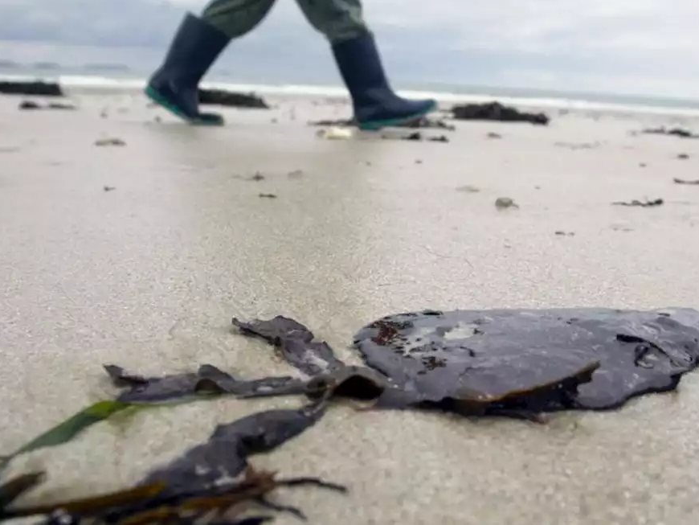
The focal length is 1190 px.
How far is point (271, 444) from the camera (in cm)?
132.4
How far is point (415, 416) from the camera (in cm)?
136.7
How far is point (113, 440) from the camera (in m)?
1.32
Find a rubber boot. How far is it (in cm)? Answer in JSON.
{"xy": [188, 71], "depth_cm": 334.4}
